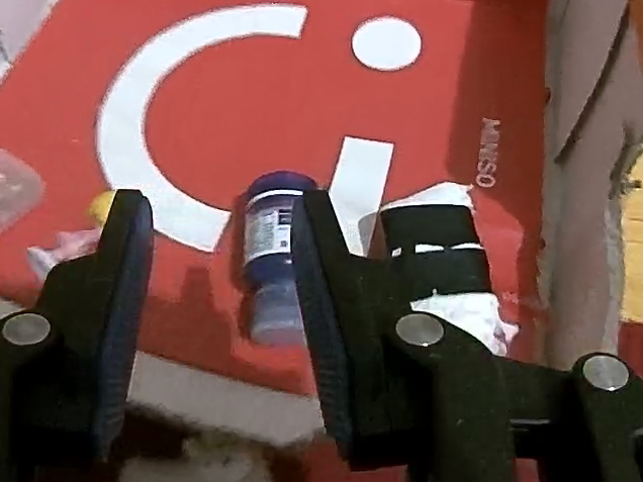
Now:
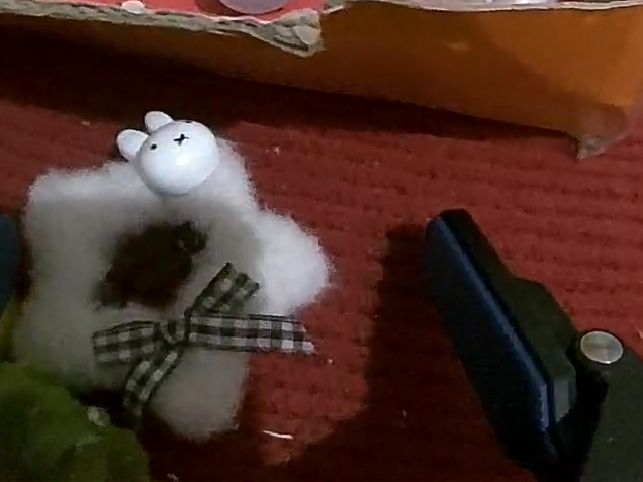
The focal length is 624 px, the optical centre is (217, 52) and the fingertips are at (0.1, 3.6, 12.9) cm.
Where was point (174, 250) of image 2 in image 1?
out of view
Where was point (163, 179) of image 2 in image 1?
[212, 478]
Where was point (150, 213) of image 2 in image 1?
out of view
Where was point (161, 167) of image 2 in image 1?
[211, 472]
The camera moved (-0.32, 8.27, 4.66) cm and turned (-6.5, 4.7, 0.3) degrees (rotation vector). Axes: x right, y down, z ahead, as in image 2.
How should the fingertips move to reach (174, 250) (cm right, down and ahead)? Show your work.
In image 1: out of view, so can't triangulate
Estimated depth ≈ 11.4 cm
Right of the camera ≈ -0.8 cm
Down from the camera ≈ 3.8 cm
Offset = (right, down, depth) - fingertips = (-0.8, 3.8, 11.4) - (0.1, 3.6, 12.9) = (-0.9, 0.2, -1.5) cm
If I closed now, would that point be between the fingertips? yes
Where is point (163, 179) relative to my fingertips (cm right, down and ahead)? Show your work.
In image 1: (212, 478)
Lens distortion: too large to triangulate
Estimated depth ≈ 11.7 cm
Right of the camera = (x - centre x) · depth / focal length = (163 - 217) · 11.7 / 624 = -1.0 cm
Down from the camera = (y - centre y) · depth / focal length = (179 - 52) · 11.7 / 624 = 2.4 cm
Offset = (right, down, depth) - fingertips = (-1.0, 2.4, 11.7) - (0.1, 3.6, 12.9) = (-1.1, -1.2, -1.2) cm
If I closed now, would that point be between the fingertips? maybe
